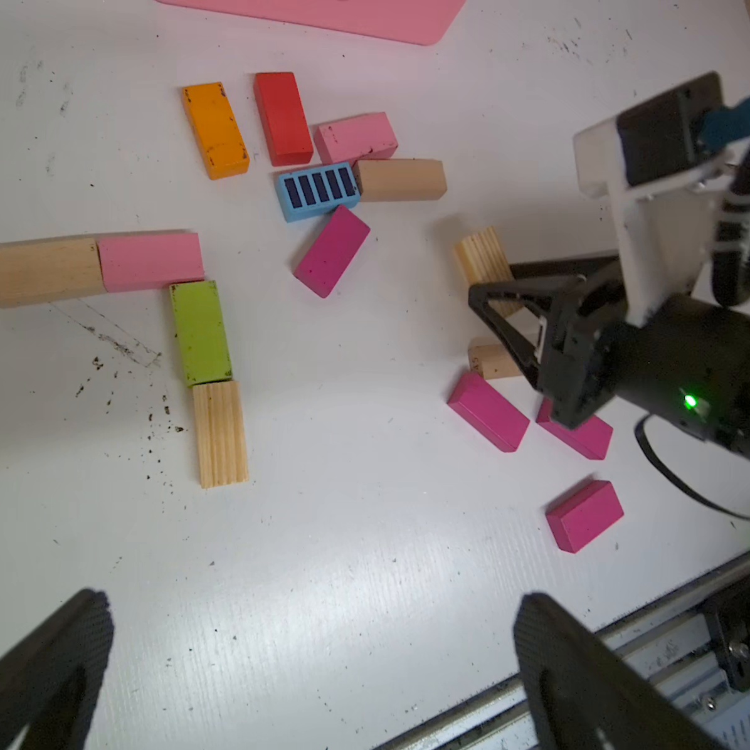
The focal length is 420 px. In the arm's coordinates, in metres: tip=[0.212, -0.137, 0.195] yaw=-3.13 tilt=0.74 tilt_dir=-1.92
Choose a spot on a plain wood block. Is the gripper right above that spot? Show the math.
Plain wood block: at (214, 398)
Where the gripper would land: (229, 521)
Error right in the picture ≈ -0.013 m
Error up in the picture ≈ 0.070 m
Picture right, in the arm's axes = (cos(yaw), sin(yaw)) = (cos(-3.13), sin(-3.13)) = (-1.000, -0.012)
Picture up, in the arm's axes = (-sin(yaw), cos(yaw)) = (0.012, -1.000)
Move = error right * picture right + error up * picture up = -0.013 * (-1.000, -0.012) + 0.070 * (0.012, -1.000) = (0.014, -0.070) m
Goal = tip + move = (0.212, -0.137) + (0.014, -0.070) = (0.226, -0.207) m
Distance to move = sqrt(0.014^2 + (-0.070)^2) = 0.071 m
Lined up (within 0.02 m)? 0.071 >= 0.02, so no
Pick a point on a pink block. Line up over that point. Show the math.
Pink block: at (478, 401)
Where the gripper would land: (229, 521)
Error right in the picture ≈ 0.176 m
Error up in the picture ≈ 0.075 m
Picture right, in the arm's axes = (cos(yaw), sin(yaw)) = (cos(-3.13), sin(-3.13)) = (-1.000, -0.012)
Picture up, in the arm's axes = (-sin(yaw), cos(yaw)) = (0.012, -1.000)
Move = error right * picture right + error up * picture up = 0.176 * (-1.000, -0.012) + 0.075 * (0.012, -1.000) = (-0.175, -0.077) m
Goal = tip + move = (0.212, -0.137) + (-0.175, -0.077) = (0.037, -0.214) m
Distance to move = sqrt((-0.175)^2 + (-0.077)^2) = 0.191 m
Lined up before the move (within 0.02 m)? 0.191 >= 0.02, so no
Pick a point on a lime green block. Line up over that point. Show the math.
Lime green block: at (194, 296)
Where the gripper would land: (229, 521)
Error right in the picture ≈ -0.030 m
Error up in the picture ≈ 0.129 m
Picture right, in the arm's axes = (cos(yaw), sin(yaw)) = (cos(-3.13), sin(-3.13)) = (-1.000, -0.012)
Picture up, in the arm's axes = (-sin(yaw), cos(yaw)) = (0.012, -1.000)
Move = error right * picture right + error up * picture up = -0.030 * (-1.000, -0.012) + 0.129 * (0.012, -1.000) = (0.032, -0.129) m
Goal = tip + move = (0.212, -0.137) + (0.032, -0.129) = (0.244, -0.266) m
Distance to move = sqrt(0.032^2 + (-0.129)^2) = 0.133 m
Lined up before the move (within 0.02 m)? 0.133 >= 0.02, so no
